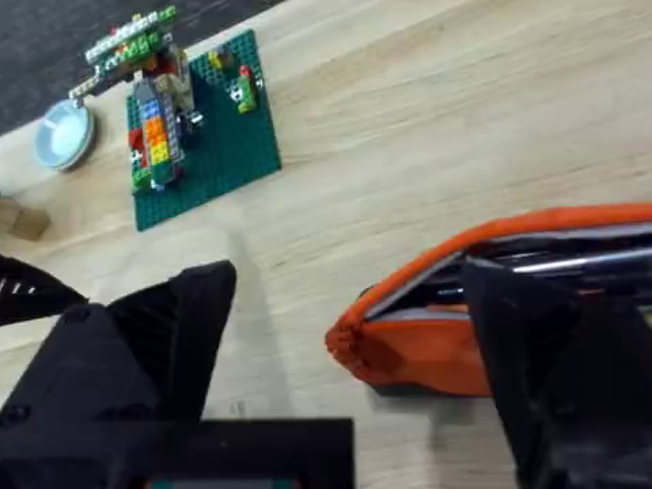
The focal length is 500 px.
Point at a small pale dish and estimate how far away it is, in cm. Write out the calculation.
Pixel: (64, 136)
Endpoints: (39, 161), (92, 108)
Span in pixels = √((92 - 39)² + (161 - 108)²) = 75 px
Physical span ≈ 8.5 cm
Depth = focal length × physical span / span in pixels = 500 × 8.5 / 75 = 56.7 cm
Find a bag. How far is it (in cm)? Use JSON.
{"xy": [427, 356], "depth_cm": 26.7}
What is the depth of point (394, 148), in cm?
39.5
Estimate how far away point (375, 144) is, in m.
0.402
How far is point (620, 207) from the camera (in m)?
0.232
